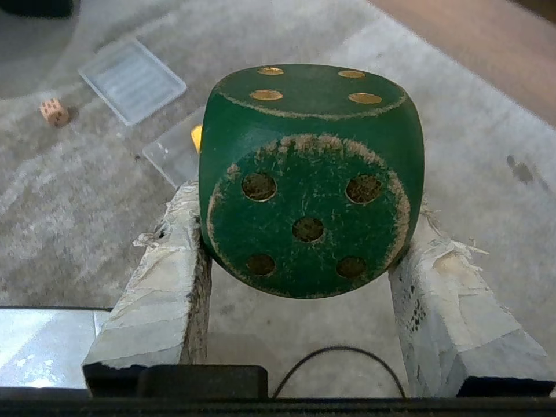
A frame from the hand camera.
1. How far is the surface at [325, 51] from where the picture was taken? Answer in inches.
40 in, roughly.
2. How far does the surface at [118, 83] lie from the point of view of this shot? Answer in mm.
The surface at [118, 83] sits about 974 mm away.
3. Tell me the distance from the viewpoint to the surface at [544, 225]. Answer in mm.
The surface at [544, 225] sits about 793 mm away.
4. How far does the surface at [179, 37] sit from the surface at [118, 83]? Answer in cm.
My estimate is 23 cm.
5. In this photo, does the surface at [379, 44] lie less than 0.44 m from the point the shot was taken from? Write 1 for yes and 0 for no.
0
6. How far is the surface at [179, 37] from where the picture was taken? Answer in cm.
Looks like 106 cm.
